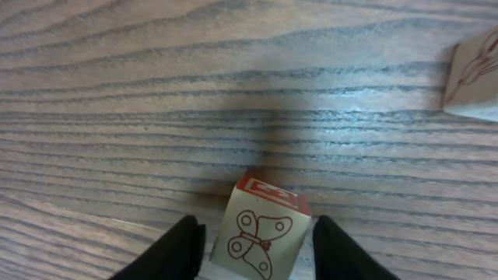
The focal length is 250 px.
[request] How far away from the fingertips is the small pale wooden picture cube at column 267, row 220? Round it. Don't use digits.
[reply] One centimetre.
